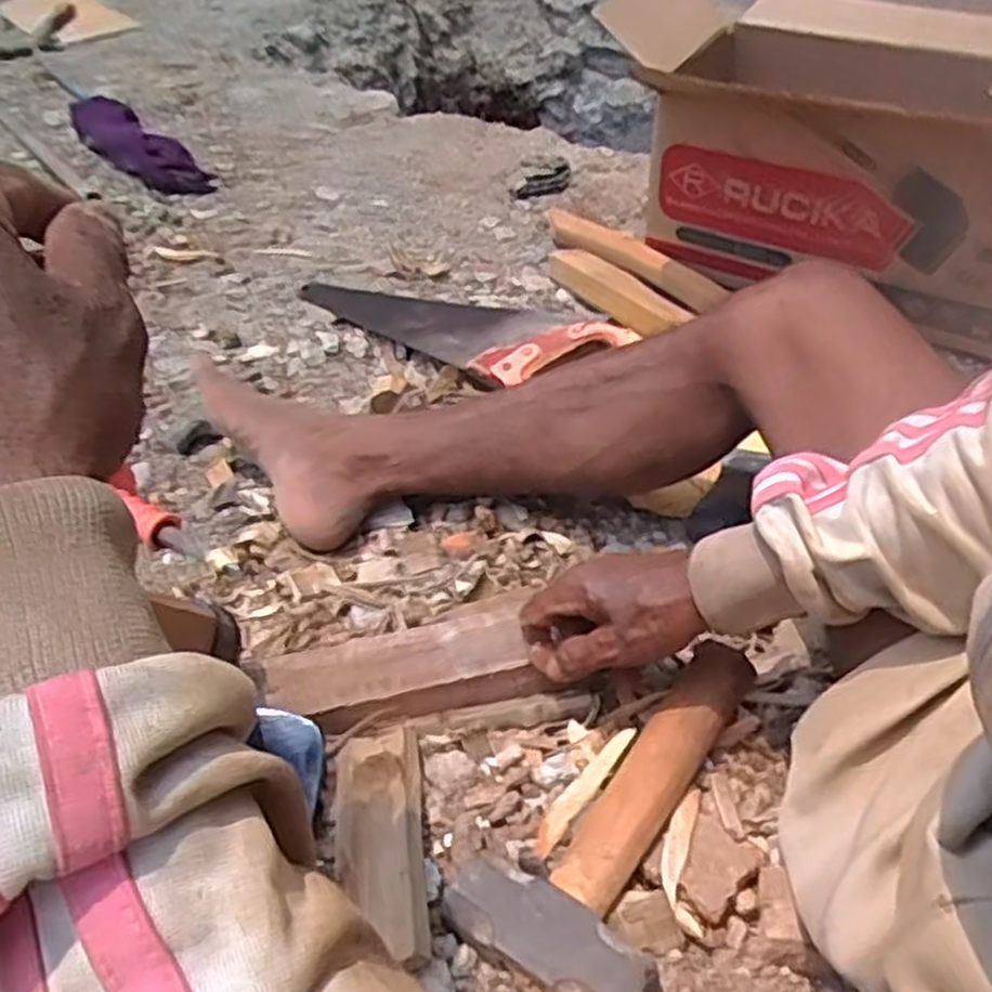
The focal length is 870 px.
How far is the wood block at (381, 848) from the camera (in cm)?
49.0
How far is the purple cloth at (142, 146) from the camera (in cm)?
114.6
